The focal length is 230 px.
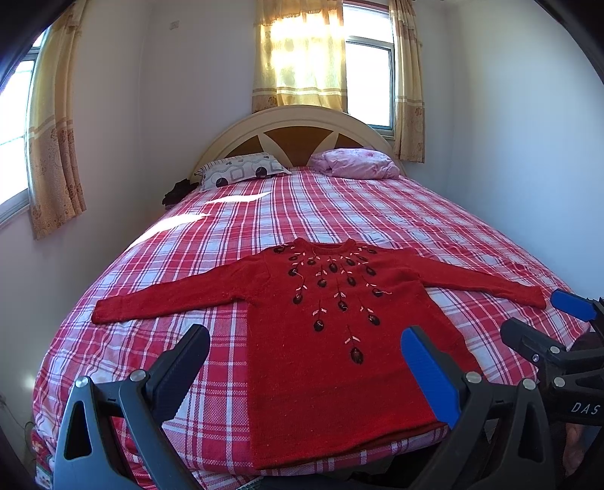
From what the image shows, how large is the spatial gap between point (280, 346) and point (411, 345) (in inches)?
11.22

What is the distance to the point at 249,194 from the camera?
1.172 metres

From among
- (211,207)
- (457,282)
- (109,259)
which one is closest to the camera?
(457,282)

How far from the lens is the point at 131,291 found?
46.1 cm

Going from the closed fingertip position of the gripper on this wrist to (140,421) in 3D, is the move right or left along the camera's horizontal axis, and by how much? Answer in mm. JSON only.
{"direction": "left", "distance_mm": 46}

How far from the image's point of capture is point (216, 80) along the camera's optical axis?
1.417 m

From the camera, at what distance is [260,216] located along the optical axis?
859mm

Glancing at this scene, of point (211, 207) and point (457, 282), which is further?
point (211, 207)

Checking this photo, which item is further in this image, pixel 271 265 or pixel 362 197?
pixel 362 197

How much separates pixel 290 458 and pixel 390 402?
14.8 cm

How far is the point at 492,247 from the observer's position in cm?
64.7

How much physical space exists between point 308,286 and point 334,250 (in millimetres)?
165

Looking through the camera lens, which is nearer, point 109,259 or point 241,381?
point 241,381

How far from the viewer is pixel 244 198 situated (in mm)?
1094

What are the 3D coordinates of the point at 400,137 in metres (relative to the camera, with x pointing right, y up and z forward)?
(0.851, 1.077, 1.722)

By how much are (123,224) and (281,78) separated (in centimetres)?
173.1

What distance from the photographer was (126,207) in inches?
57.23

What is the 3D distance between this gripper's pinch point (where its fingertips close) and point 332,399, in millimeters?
205

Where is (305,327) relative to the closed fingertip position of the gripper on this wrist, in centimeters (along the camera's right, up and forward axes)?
(0.3, -8.1, 25.2)

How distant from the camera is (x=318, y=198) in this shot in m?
1.057

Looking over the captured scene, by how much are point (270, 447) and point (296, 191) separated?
1124 mm

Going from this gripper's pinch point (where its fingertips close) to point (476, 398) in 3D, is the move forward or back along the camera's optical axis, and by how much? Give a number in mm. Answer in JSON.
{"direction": "back", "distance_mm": 81}

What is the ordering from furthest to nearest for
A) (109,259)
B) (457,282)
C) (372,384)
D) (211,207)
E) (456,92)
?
(456,92)
(109,259)
(211,207)
(457,282)
(372,384)

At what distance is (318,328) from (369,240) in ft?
1.259

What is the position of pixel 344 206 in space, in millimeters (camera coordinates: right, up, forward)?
(173, 225, 955)

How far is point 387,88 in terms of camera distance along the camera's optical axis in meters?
1.617

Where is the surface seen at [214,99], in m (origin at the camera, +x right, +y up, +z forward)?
(-0.756, 1.348, 1.507)
